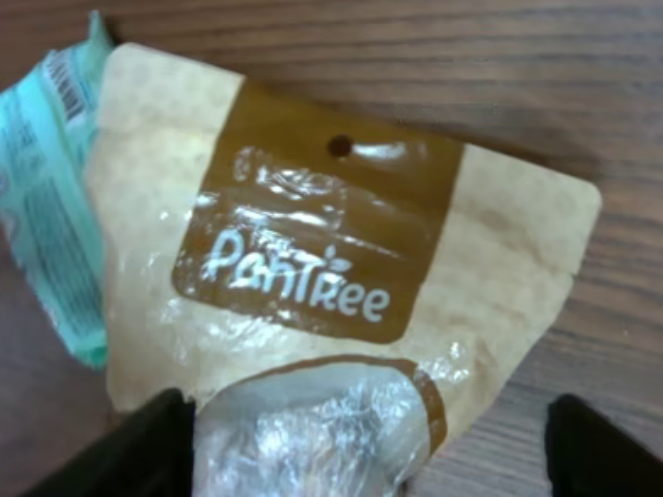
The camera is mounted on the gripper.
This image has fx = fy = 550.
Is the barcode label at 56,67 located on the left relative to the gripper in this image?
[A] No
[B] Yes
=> B
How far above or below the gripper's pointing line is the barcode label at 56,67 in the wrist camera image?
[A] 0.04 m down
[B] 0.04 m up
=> B
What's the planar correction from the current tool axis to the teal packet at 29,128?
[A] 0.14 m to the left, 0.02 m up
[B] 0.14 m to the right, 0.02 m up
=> A
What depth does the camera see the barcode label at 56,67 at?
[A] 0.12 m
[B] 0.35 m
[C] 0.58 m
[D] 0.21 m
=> D
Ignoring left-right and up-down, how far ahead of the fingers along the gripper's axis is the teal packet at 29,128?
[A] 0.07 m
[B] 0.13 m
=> B
